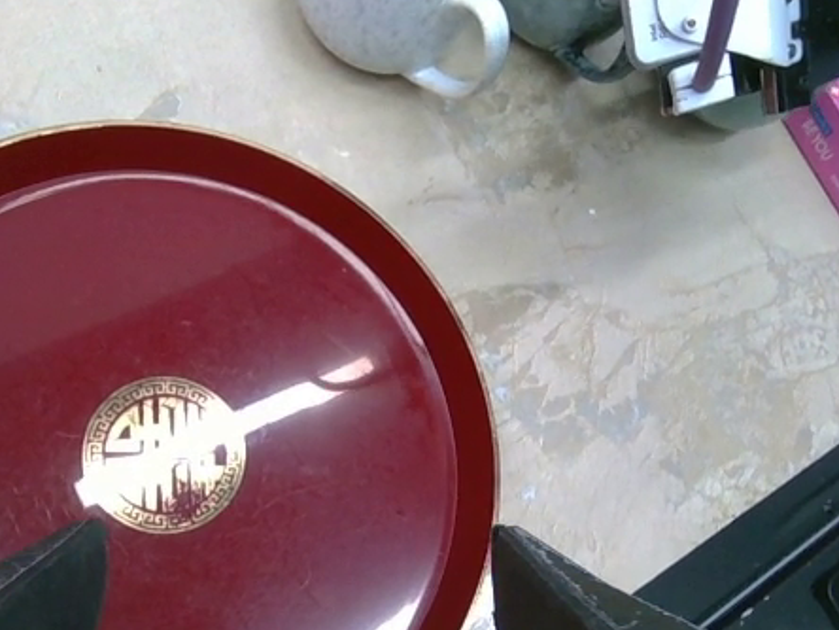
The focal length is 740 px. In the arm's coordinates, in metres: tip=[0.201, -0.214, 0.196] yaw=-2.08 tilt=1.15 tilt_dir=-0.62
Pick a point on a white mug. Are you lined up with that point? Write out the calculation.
White mug: pixel (386, 16)
Spot straight below the gripper: (209, 595)
Gap right in the picture ≈ 0.066 m
Gap up in the picture ≈ 0.270 m
Picture right, in the arm's axes = (cos(yaw), sin(yaw)) = (cos(-2.08), sin(-2.08)) = (-0.487, -0.873)
Picture up, in the arm's axes = (-sin(yaw), cos(yaw)) = (0.873, -0.487)
Move = gap right × picture right + gap up × picture up = 0.066 × (-0.487, -0.873) + 0.270 × (0.873, -0.487) = (0.204, -0.189) m
Goal = tip + move = (0.201, -0.214) + (0.204, -0.189) = (0.405, -0.403) m
Distance to move = √(0.204² + (-0.189)²) = 0.278 m
Lined up (within 0.02 m)? 0.278 ≥ 0.02, so no
